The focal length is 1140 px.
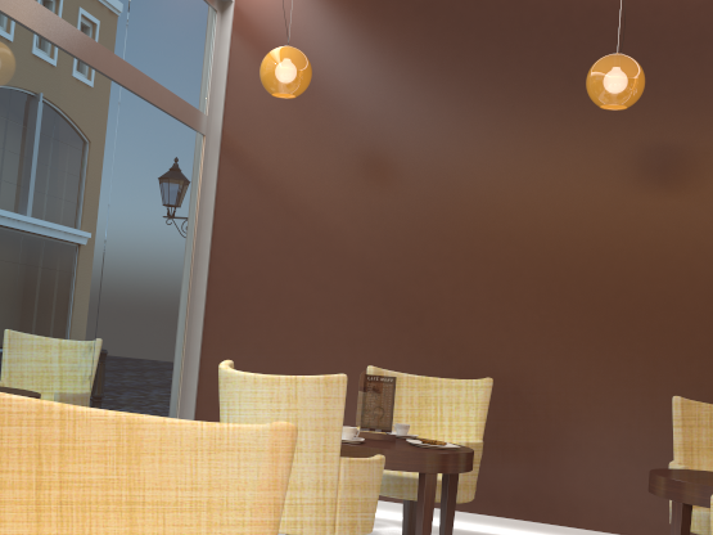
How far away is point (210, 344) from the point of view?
8024 mm

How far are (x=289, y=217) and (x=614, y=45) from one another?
244 cm

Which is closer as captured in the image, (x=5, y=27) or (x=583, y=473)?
(x=5, y=27)

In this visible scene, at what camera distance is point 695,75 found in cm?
739

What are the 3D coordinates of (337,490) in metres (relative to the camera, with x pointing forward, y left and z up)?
(4.67, 0.08, -0.91)

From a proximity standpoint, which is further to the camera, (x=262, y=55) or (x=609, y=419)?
(x=262, y=55)

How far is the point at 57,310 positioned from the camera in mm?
5891

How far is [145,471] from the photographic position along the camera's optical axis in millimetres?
2076

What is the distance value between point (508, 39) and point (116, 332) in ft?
10.8

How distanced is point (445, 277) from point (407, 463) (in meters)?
2.67

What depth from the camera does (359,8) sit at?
801 cm

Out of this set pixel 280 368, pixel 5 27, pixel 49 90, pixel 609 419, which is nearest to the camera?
pixel 5 27

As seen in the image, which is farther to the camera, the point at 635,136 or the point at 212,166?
the point at 212,166

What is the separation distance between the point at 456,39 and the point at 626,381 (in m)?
2.54

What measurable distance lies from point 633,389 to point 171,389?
3029 millimetres

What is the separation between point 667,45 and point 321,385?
4039mm

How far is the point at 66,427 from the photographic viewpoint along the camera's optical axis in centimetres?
210

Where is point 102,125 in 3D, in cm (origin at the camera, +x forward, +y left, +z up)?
(628, 142, 80)

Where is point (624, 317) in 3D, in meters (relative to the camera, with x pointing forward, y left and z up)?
(7.40, -1.70, -0.31)

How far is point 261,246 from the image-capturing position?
26.3 ft

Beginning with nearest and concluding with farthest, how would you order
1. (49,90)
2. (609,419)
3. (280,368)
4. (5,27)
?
1. (5,27)
2. (49,90)
3. (609,419)
4. (280,368)

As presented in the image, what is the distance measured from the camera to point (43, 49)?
5.51 metres

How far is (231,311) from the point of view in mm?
8008
